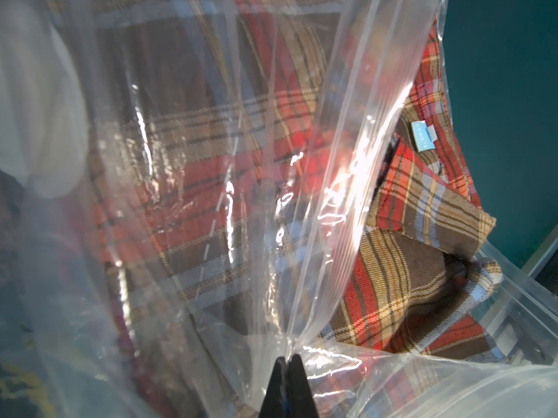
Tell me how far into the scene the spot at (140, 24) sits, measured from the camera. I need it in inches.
3.8
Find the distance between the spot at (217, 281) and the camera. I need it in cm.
12.4
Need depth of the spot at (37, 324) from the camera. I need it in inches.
4.2
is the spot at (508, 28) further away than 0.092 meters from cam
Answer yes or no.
yes
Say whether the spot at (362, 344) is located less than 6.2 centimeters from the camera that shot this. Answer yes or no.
no
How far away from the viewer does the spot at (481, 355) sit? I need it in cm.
17.6
